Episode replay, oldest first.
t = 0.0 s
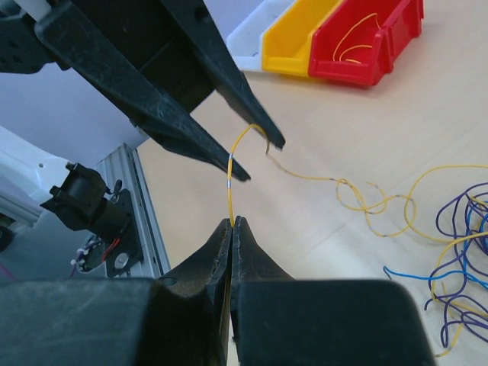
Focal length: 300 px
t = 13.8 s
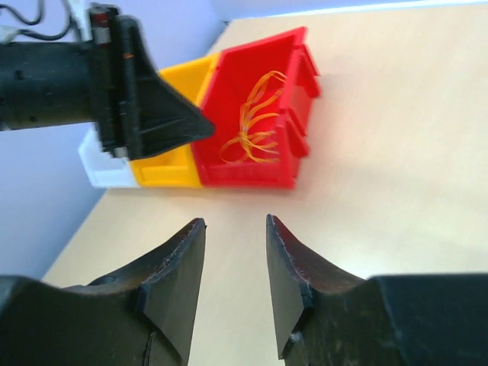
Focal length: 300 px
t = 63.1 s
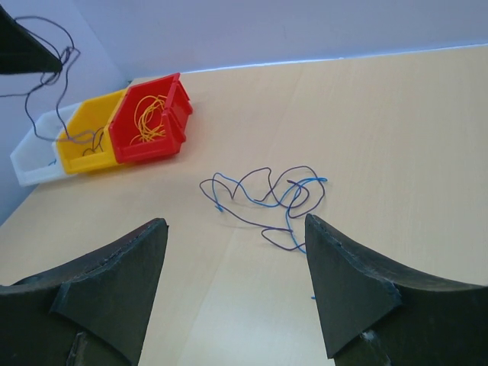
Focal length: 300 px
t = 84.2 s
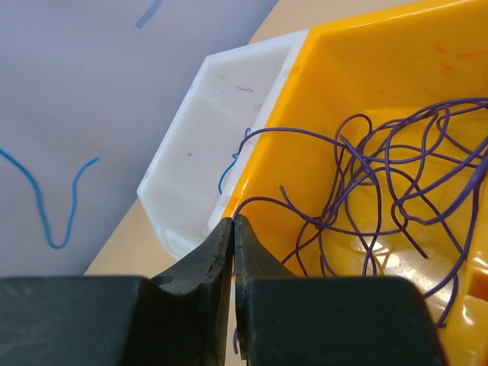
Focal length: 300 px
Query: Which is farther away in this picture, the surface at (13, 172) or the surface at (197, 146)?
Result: the surface at (13, 172)
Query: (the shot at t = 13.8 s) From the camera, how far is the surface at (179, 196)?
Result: 422mm
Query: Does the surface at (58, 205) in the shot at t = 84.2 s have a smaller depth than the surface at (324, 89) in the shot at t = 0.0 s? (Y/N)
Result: Y
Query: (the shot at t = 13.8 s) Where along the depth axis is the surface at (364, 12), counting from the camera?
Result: 413mm
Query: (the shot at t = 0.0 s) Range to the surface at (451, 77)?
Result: 413mm
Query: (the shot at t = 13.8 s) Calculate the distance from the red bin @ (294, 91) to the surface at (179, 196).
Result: 212mm
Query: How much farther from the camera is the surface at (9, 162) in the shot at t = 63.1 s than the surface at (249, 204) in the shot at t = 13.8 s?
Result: 294mm
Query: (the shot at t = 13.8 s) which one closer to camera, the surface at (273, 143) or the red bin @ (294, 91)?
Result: the red bin @ (294, 91)
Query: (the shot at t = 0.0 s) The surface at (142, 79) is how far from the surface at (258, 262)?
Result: 111mm
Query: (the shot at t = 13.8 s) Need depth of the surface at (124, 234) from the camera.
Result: 440mm
